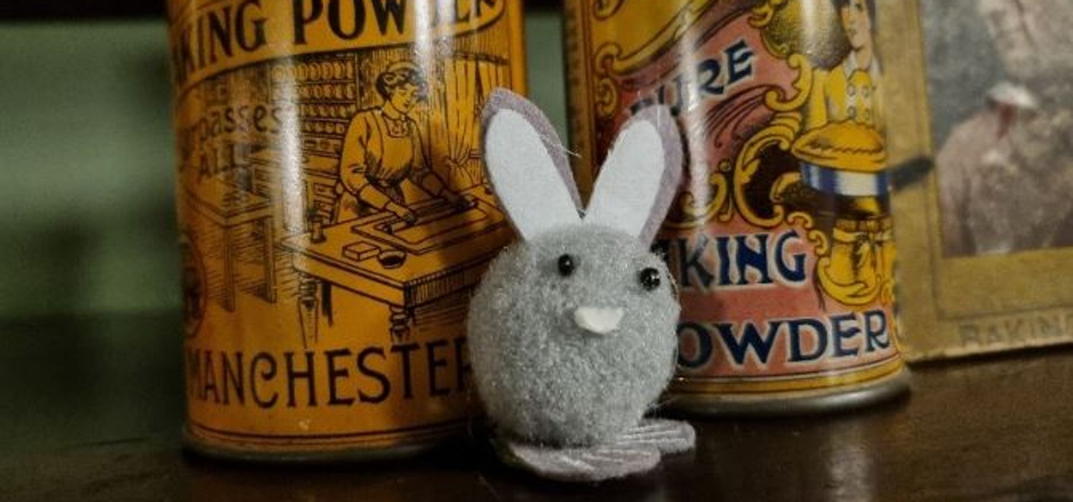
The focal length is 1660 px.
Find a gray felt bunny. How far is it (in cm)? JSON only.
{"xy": [577, 298], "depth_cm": 26.8}
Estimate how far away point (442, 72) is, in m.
0.298
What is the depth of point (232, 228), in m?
0.294
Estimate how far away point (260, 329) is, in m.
0.293
